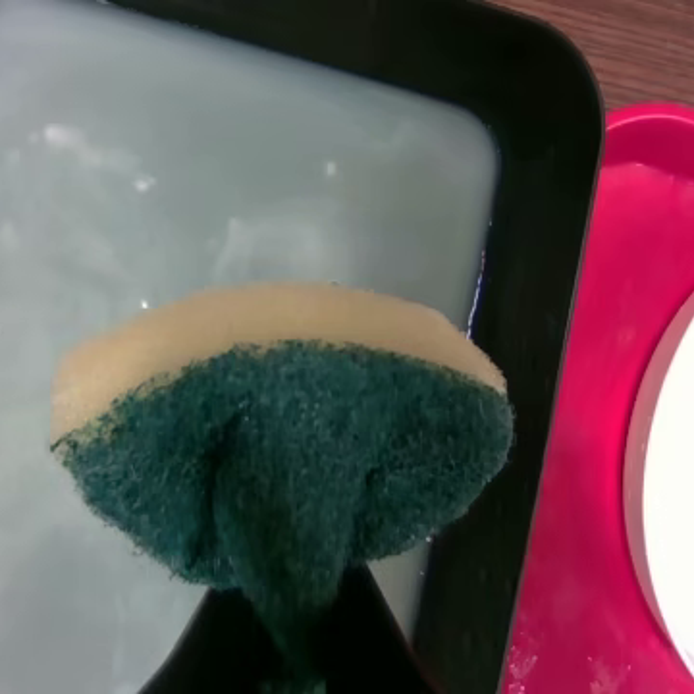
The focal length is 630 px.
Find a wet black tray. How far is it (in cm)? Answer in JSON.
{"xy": [461, 51], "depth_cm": 16.5}
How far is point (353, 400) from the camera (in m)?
0.073
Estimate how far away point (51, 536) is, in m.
0.172
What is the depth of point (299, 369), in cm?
7.0
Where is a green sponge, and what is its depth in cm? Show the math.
Location: (282, 461)
Edge pixels: (176, 572), (375, 349)
Apparent size = √((375 - 176)² + (572 - 349)²) = 299 px
Real size ≈ 3.7 cm
Depth = focal length · real size / apparent size = 630 · 3.7 / 299 = 7.8 cm
